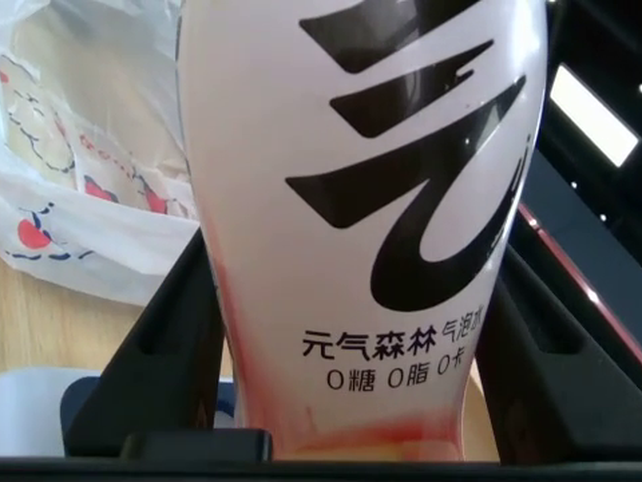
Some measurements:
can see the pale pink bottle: true
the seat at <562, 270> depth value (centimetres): can't see any seat
